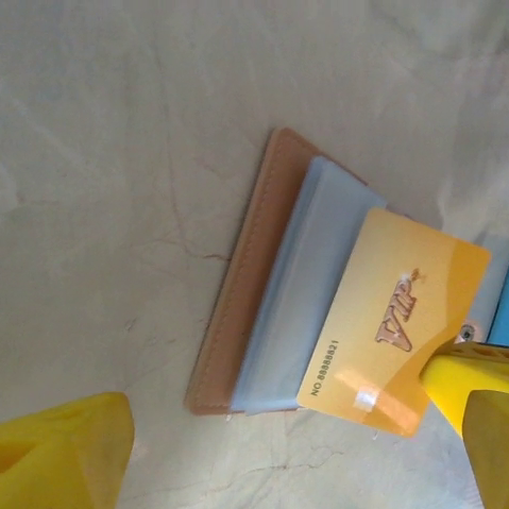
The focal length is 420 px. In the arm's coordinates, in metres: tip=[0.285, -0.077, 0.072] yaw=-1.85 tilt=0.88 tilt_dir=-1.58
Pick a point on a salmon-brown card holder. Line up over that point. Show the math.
Salmon-brown card holder: pixel (289, 154)
Where the gripper would land: (157, 342)
Gap right in the image ~ 0.056 m
Gap up in the image ~ 0.056 m
Image right, in the arm's axes = (cos(yaw), sin(yaw)) = (cos(-1.85), sin(-1.85)) = (-0.276, -0.961)
Image up, in the arm's axes = (-sin(yaw), cos(yaw)) = (0.961, -0.276)
Move = gap right * image right + gap up * image up = 0.056 * (-0.276, -0.961) + 0.056 * (0.961, -0.276) = (0.038, -0.069) m
Target = tip + move = (0.285, -0.077) + (0.038, -0.069) = (0.323, -0.146) m
Distance to move = sqrt(0.038**2 + (-0.069)**2) = 0.079 m
Lined up before the move (within 0.02 m)? 0.079 >= 0.02, so no
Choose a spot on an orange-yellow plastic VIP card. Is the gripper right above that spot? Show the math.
Orange-yellow plastic VIP card: pixel (411, 278)
Where the gripper would land: (157, 342)
Gap right in the image ~ 0.087 m
Gap up in the image ~ 0.008 m
Image right, in the arm's axes = (cos(yaw), sin(yaw)) = (cos(-1.85), sin(-1.85)) = (-0.276, -0.961)
Image up, in the arm's axes = (-sin(yaw), cos(yaw)) = (0.961, -0.276)
Move = gap right * image right + gap up * image up = 0.087 * (-0.276, -0.961) + 0.008 * (0.961, -0.276) = (-0.016, -0.086) m
Target = tip + move = (0.285, -0.077) + (-0.016, -0.086) = (0.269, -0.163) m
Distance to move = sqrt((-0.016)**2 + (-0.086)**2) = 0.087 m
Lined up (within 0.02 m)? 0.087 >= 0.02, so no
